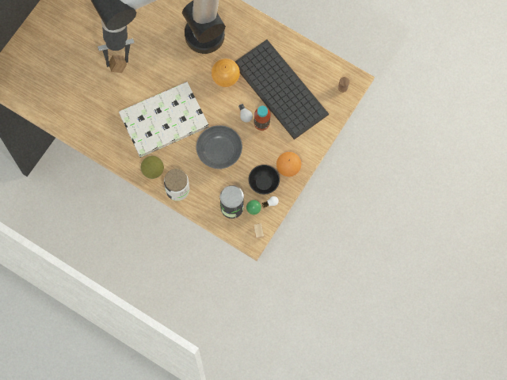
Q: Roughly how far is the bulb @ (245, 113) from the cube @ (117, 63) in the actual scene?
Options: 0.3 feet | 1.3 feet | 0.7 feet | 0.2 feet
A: 1.3 feet
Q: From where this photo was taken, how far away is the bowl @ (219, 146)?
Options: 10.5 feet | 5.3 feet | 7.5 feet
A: 10.5 feet
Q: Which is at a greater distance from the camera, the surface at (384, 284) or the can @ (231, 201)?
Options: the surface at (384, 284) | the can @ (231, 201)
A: the surface at (384, 284)
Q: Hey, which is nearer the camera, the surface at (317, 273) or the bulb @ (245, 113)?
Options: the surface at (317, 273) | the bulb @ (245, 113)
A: the bulb @ (245, 113)
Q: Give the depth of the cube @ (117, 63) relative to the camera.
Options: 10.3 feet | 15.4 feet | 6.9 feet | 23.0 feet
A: 10.3 feet
